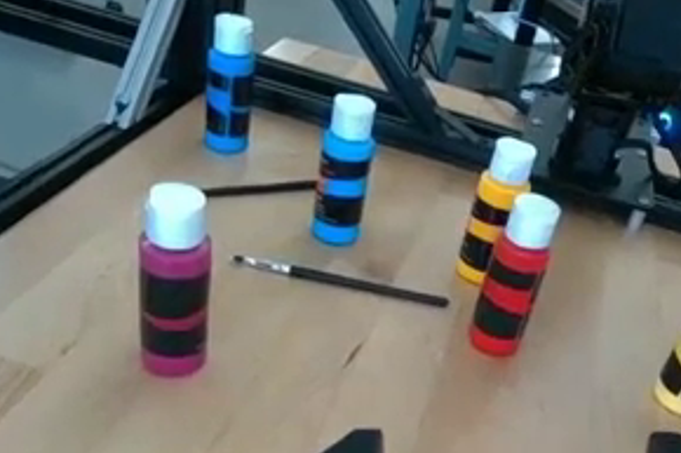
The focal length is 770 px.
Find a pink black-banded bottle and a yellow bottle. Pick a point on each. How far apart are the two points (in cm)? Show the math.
Pink black-banded bottle: at (177, 235), depth ≈ 35.5 cm
Yellow bottle: at (520, 153), depth ≈ 48.5 cm
Gap in the image plane ≈ 18.5 cm
Depth gap = 48.5 - 35.5 = 13.0 cm
Total distance = sqrt(gap in the image plane^2 + depth gap^2) = sqrt(18.5^2 + 13.0^2) = 22.6 cm
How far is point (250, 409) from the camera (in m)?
0.397
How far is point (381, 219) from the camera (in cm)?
57.8
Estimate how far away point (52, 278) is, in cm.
44.2
